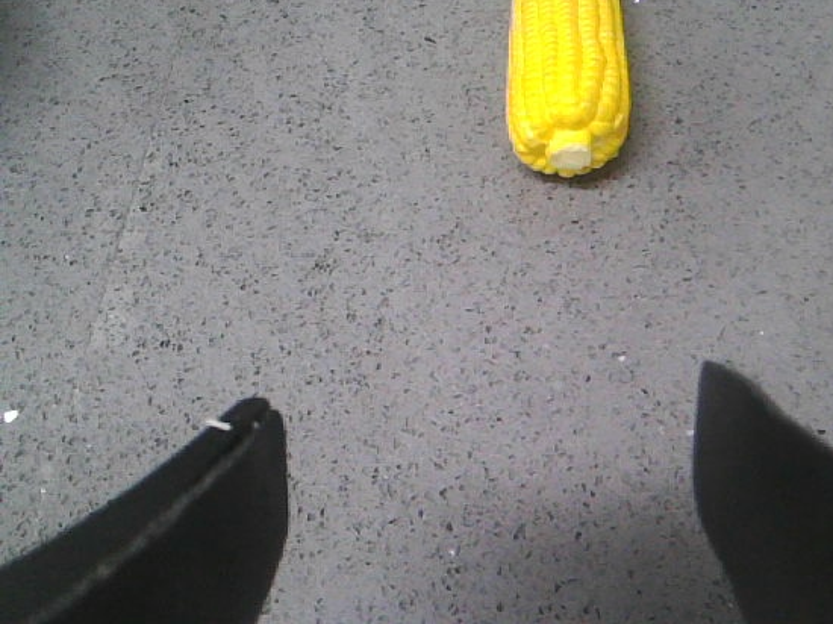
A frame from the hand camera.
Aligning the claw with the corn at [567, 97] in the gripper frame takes 0.029 m to the right and 0.023 m up.
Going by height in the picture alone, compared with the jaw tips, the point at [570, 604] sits lower.
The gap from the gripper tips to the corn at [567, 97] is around 0.192 m.
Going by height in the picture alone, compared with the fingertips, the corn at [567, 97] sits higher.
